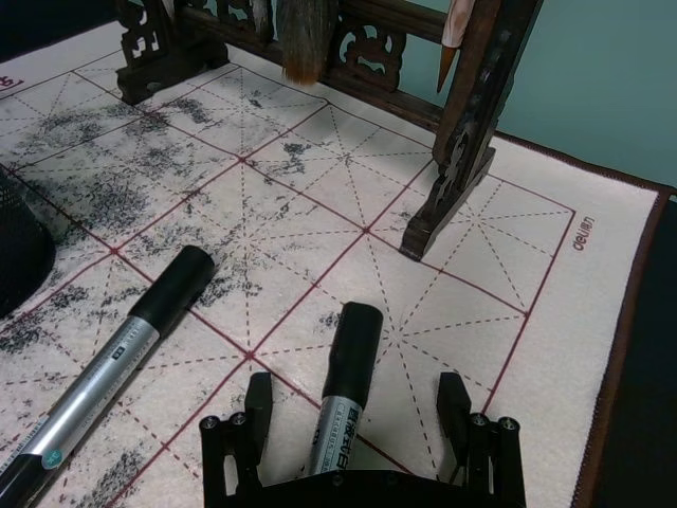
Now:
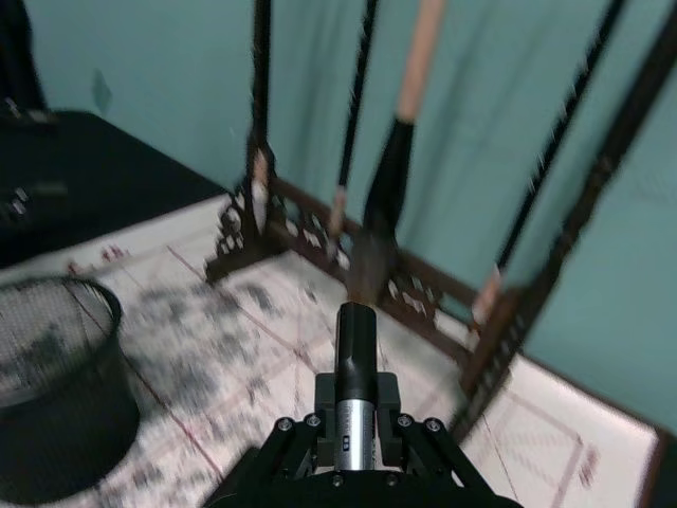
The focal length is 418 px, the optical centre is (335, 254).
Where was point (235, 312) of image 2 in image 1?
[163, 129]
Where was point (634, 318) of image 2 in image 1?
[644, 54]
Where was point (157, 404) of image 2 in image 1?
[73, 227]
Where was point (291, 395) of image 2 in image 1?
[237, 202]
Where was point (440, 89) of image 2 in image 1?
out of view
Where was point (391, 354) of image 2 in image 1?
[354, 149]
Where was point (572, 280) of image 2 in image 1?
[568, 21]
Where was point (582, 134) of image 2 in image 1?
out of view
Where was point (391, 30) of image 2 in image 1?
out of view
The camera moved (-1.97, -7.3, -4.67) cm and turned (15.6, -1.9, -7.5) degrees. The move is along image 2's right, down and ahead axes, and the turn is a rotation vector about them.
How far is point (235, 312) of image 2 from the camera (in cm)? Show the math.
In image 1: (163, 129)
Lens distortion: small
With the camera's turn undone = (163, 129) rotated by (-15.6, 1.9, 7.5) degrees = (196, 228)
Disparity in y = 228 - 312 = -84 px
Pixels from centre = 228 - 254 = -26 px
Depth = (focal length · move down - pixels from centre · move ahead) / disparity = (418 · (-7.3) - (-26) · (-4.67)) / (-84) = (-3051.4 - 121.42) / (-84) = -3172.82 / (-84) = 37.8 cm
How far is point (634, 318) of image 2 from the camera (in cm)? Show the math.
In image 1: (644, 54)
Lens distortion: small
With the camera's turn undone = (644, 54) rotated by (-15.6, 1.9, 7.5) degrees = (657, 216)
Disparity in y = 216 - 318 = -102 px
Pixels from centre = 216 - 254 = -38 px
Depth = (focal length · move down - pixels from centre · move ahead) / disparity = (418 · (-7.3) - (-38) · (-4.67)) / (-102) = (-3051.4 - 177.46) / (-102) = -3228.86 / (-102) = 31.7 cm
